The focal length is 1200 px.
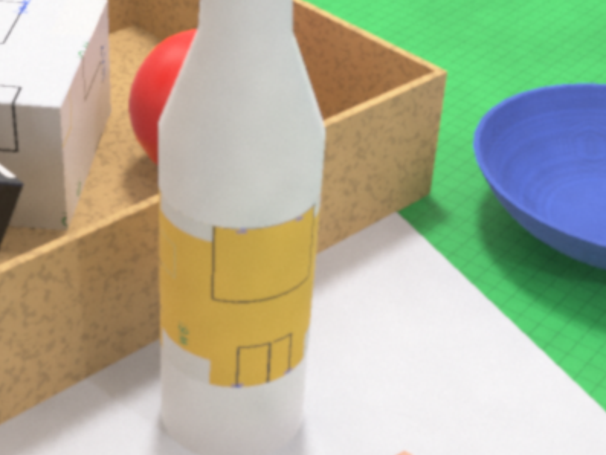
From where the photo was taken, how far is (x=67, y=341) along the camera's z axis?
0.50 metres

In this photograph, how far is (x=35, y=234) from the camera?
1.971ft

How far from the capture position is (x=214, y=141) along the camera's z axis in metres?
0.41

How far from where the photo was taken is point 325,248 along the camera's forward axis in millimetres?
609

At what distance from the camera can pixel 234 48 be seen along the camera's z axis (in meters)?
0.40

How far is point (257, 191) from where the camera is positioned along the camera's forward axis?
0.41 metres

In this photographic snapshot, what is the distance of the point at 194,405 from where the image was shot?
1.560 ft

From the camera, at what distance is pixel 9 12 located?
2.098 ft
